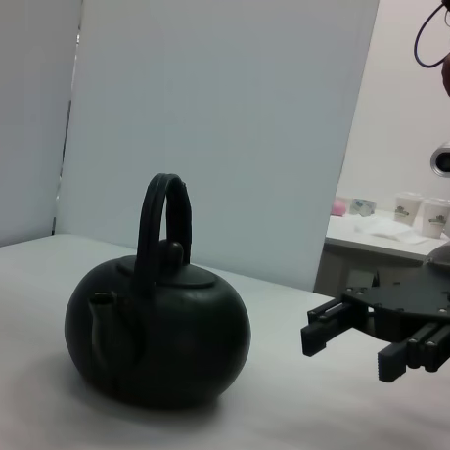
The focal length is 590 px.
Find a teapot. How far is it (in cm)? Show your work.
Position in the image: (157, 327)
Edge pixels: (107, 261), (246, 359)
Size in the image = sqrt((246 - 107)^2 + (359 - 261)^2) = 170 px
Actual size: about 11.7 cm
Distance from the camera = focal length * actual size / size in the image = 590 * 11.7 / 170 = 40.6 cm
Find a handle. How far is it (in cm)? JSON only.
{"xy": [167, 186], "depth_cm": 39.7}
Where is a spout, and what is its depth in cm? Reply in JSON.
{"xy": [113, 347], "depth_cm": 35.8}
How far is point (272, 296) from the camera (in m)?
0.75
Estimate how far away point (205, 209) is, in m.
0.85
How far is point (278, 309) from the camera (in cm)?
69.5
